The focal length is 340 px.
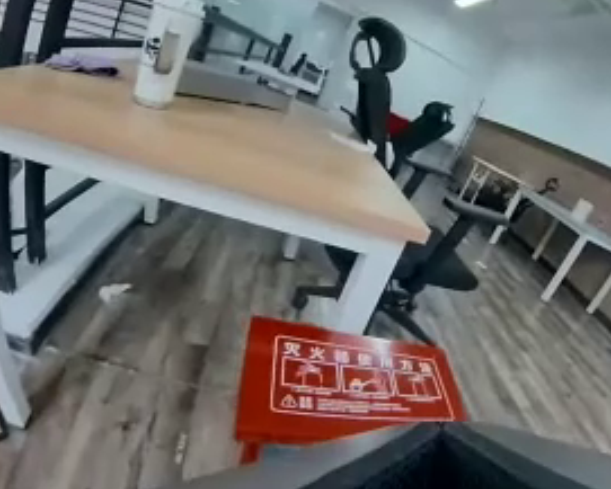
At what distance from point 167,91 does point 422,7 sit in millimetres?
6393

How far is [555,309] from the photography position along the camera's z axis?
2305 millimetres

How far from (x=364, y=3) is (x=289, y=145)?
6178mm

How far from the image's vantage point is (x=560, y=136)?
3.348m

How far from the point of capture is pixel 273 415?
42.5cm

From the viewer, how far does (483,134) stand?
5.252 metres

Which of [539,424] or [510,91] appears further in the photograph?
[510,91]

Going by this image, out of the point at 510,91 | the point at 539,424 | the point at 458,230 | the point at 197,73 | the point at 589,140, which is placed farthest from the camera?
the point at 510,91

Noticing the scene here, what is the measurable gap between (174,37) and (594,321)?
350.9 centimetres

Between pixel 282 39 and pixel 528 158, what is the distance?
4453 mm

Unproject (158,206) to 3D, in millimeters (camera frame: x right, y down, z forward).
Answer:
(-788, -202, 1904)

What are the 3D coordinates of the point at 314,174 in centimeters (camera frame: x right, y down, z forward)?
(1.2, -11.6, 58.0)

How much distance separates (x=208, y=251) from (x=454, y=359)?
1.265 meters

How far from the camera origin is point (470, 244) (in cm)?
314.6

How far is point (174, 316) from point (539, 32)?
6229 millimetres

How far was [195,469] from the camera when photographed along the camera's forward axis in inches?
31.65

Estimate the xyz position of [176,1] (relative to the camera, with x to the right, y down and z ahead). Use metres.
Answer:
(-0.233, -0.386, 0.519)

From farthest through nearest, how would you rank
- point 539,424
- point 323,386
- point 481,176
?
point 481,176, point 539,424, point 323,386

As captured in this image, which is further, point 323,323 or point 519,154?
point 519,154

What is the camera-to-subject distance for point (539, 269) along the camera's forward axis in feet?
10.273

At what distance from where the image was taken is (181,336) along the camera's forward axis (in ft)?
3.908

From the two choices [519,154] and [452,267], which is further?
[519,154]

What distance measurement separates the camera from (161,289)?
1.358 meters
